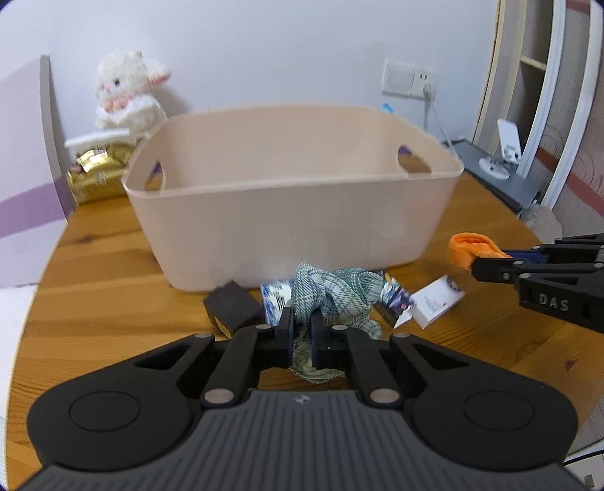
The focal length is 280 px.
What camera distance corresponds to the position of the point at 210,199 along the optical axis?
0.551 feet

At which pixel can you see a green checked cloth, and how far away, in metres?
[335, 295], 0.145 metres

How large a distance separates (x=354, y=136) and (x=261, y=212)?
0.802 ft

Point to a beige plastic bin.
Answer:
(290, 226)

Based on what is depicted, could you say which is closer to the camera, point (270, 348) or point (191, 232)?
point (270, 348)

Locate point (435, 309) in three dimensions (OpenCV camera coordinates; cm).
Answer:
(12.0, 5.8, 23.2)

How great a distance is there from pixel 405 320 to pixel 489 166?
2.043 feet

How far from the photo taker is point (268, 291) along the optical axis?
9.11 inches

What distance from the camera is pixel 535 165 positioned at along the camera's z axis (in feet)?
2.001

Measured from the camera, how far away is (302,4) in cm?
42.9

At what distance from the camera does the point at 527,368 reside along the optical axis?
0.191 metres

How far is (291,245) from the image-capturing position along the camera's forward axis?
21.1 cm

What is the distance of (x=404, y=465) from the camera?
0.121ft

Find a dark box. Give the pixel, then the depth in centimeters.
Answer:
[232, 308], 20.6 centimeters

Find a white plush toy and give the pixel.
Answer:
(128, 90)

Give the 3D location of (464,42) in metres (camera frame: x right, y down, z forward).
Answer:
(0.453, -0.573, 0.541)

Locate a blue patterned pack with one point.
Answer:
(275, 298)

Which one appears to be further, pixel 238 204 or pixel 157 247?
pixel 157 247

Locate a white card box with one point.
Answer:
(435,302)

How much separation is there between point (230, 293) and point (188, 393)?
151 millimetres

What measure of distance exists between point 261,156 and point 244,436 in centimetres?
35.0

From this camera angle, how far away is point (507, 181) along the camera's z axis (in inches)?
22.93

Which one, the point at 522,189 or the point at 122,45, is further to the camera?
the point at 522,189
